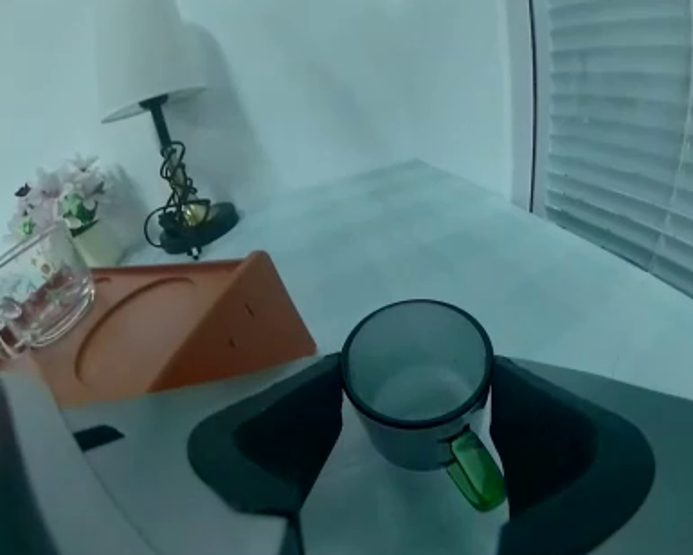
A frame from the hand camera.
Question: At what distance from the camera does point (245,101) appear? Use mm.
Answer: Around 405 mm

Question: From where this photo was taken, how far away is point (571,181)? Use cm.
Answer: Around 21.1 cm

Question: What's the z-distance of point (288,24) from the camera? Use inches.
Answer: Around 13.5 in

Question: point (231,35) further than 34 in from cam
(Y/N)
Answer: N

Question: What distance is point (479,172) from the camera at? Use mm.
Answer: Around 331 mm

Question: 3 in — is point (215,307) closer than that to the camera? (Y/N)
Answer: N

